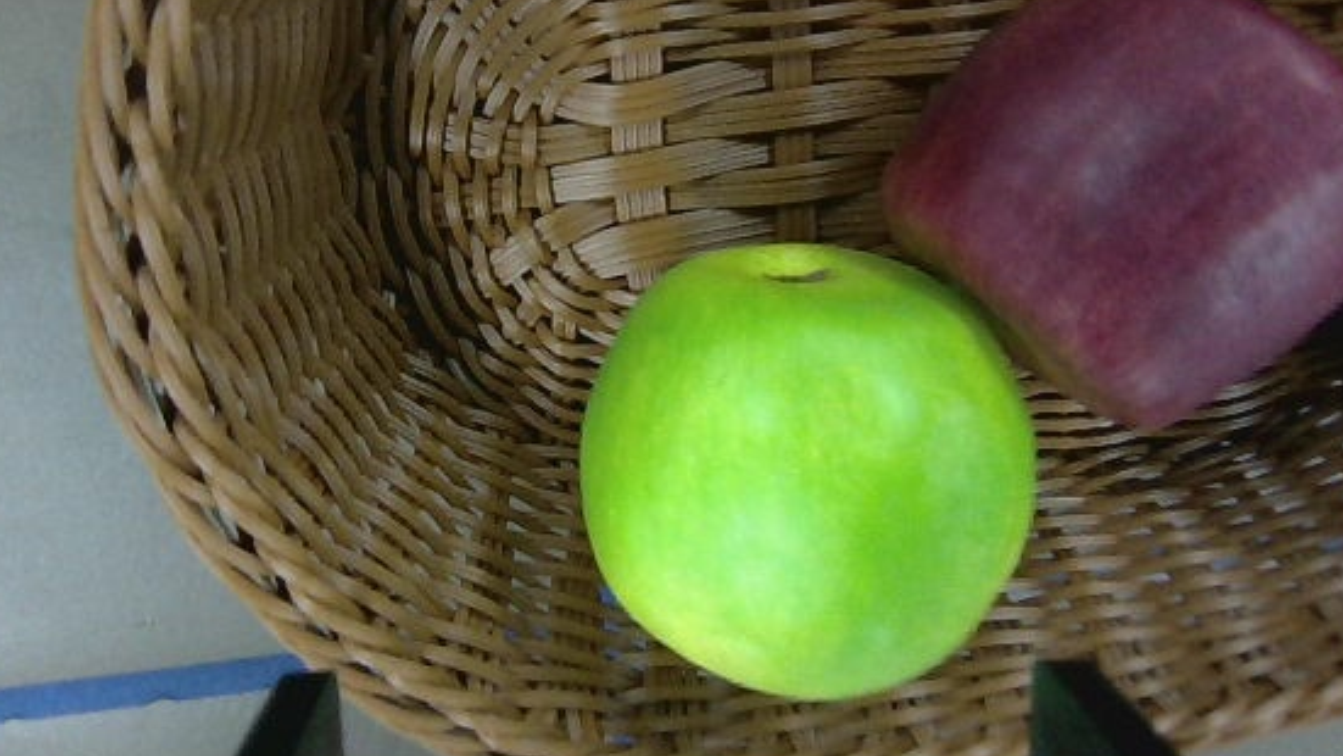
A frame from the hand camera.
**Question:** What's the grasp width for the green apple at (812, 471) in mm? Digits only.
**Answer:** 78

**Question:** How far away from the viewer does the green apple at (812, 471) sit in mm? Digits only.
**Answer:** 179

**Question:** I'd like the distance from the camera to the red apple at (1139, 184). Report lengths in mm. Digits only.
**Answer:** 177

